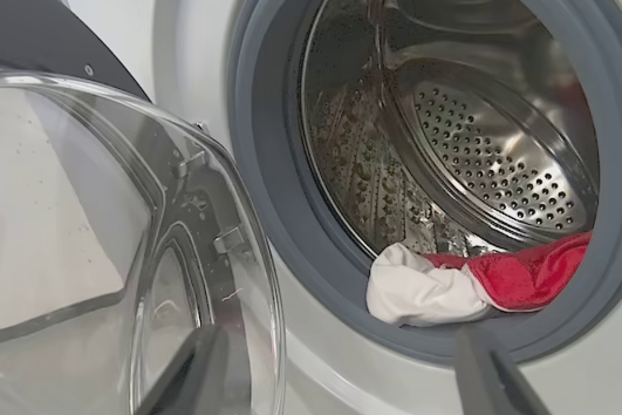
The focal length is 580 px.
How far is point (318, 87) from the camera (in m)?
0.512
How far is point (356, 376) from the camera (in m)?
0.526
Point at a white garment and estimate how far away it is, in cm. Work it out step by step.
Location: (419, 294)
Opposite edges: (371, 274), (478, 317)
Size in pixels = √((478 - 371)² + (317 - 274)²) = 115 px
True size ≈ 9.5 cm
Depth = focal length × true size / size in pixels = 580 × 9.5 / 115 = 47.9 cm
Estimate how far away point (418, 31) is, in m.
0.659
